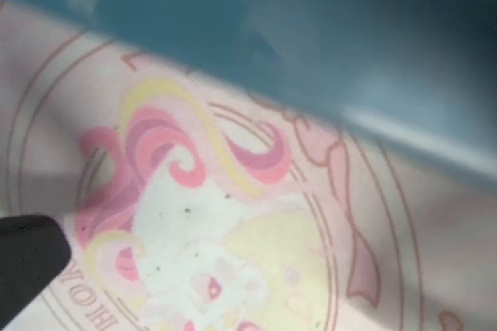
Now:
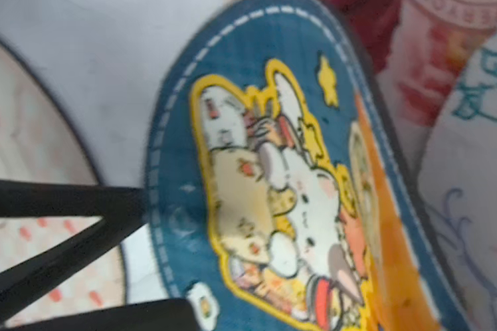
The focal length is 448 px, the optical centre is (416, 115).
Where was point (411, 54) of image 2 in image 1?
out of view
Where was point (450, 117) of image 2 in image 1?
out of view
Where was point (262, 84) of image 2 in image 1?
out of view
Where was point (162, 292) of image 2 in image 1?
out of view
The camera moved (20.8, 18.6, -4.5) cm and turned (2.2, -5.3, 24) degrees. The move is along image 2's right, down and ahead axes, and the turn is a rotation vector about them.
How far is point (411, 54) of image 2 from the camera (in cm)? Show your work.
In image 1: out of view, so can't triangulate
Depth ≈ 11.9 cm
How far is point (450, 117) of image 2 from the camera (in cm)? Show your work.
In image 1: out of view, so can't triangulate
Depth ≈ 12.0 cm
